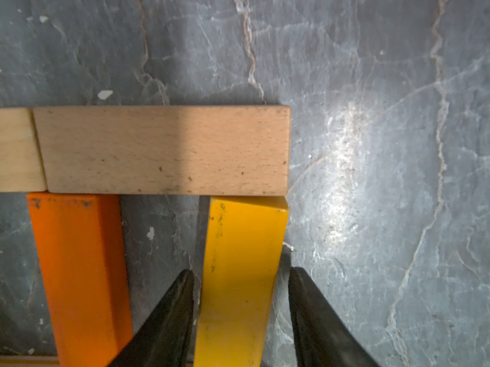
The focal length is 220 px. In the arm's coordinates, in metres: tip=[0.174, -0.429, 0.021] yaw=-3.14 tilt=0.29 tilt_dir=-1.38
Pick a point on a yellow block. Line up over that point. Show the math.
Yellow block: pixel (244, 231)
Going straight down, the gripper lands at: (241, 285)
Gap right in the image ~ 0.002 m
Gap up in the image ~ 0.029 m
Image right, in the arm's axes = (cos(yaw), sin(yaw)) = (cos(-3.14), sin(-3.14)) = (-1.000, -0.002)
Image up, in the arm's axes = (-sin(yaw), cos(yaw)) = (0.002, -1.000)
Move = gap right * image right + gap up * image up = 0.002 * (-1.000, -0.002) + 0.029 * (0.002, -1.000) = (-0.002, -0.029) m
Target = tip + move = (0.174, -0.429) + (-0.002, -0.029) = (0.172, -0.458) m
Length of the move = sqrt((-0.002)**2 + (-0.029)**2) = 0.029 m
Already lined up (within 0.02 m)? 0.029 >= 0.02, so no
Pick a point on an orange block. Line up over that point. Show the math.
Orange block: pixel (78, 261)
Going straight down, the gripper lands at: (241, 285)
Gap right in the image ~ -0.066 m
Gap up in the image ~ 0.013 m
Image right, in the arm's axes = (cos(yaw), sin(yaw)) = (cos(-3.14), sin(-3.14)) = (-1.000, -0.002)
Image up, in the arm's axes = (-sin(yaw), cos(yaw)) = (0.002, -1.000)
Move = gap right * image right + gap up * image up = -0.066 * (-1.000, -0.002) + 0.013 * (0.002, -1.000) = (0.066, -0.013) m
Target = tip + move = (0.174, -0.429) + (0.066, -0.013) = (0.240, -0.442) m
Length of the move = sqrt(0.066**2 + (-0.013)**2) = 0.067 m
Already lined up (within 0.02 m)? 0.067 >= 0.02, so no
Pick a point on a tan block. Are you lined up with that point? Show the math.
Tan block: pixel (164, 148)
Going straight down, the gripper lands at: (241, 285)
Gap right in the image ~ -0.027 m
Gap up in the image ~ 0.057 m
Image right, in the arm's axes = (cos(yaw), sin(yaw)) = (cos(-3.14), sin(-3.14)) = (-1.000, -0.002)
Image up, in the arm's axes = (-sin(yaw), cos(yaw)) = (0.002, -1.000)
Move = gap right * image right + gap up * image up = -0.027 * (-1.000, -0.002) + 0.057 * (0.002, -1.000) = (0.027, -0.057) m
Target = tip + move = (0.174, -0.429) + (0.027, -0.057) = (0.201, -0.486) m
Length of the move = sqrt(0.027**2 + (-0.057)**2) = 0.063 m
Lined up (within 0.02 m)? 0.063 >= 0.02, so no
